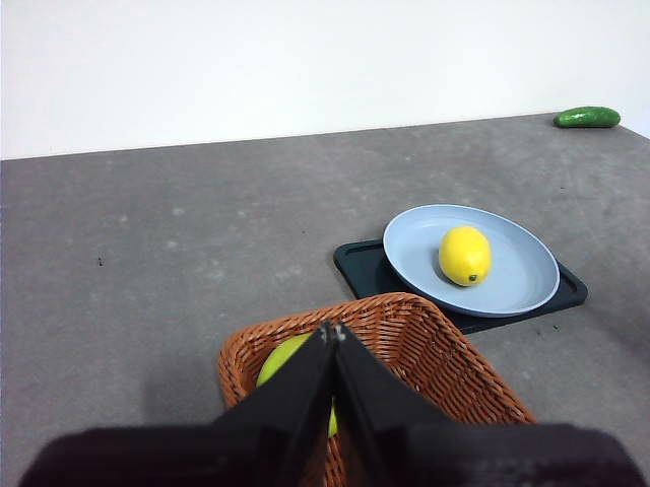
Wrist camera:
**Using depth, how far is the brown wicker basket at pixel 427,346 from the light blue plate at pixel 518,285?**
7.6 inches

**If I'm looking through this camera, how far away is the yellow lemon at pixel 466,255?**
19.6 inches

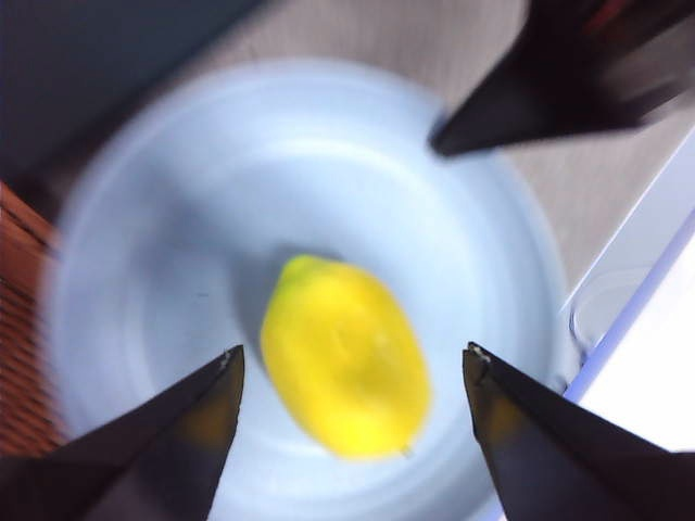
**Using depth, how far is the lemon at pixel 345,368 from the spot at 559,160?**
9.4 inches

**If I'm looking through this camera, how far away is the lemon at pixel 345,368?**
8.2 inches

